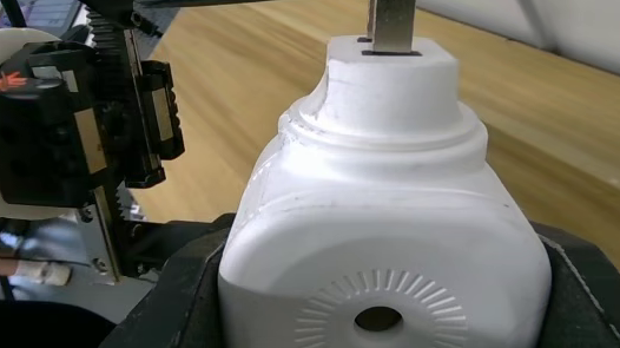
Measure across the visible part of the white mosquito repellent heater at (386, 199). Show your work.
Real size ≈ 5.4 cm
Edges: (259, 156), (546, 254)
Size in pixels = √((546 − 259)² + (254 − 156)²) = 303 px
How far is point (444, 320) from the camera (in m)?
0.07
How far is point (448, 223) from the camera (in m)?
0.07
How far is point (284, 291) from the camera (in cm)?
7.4
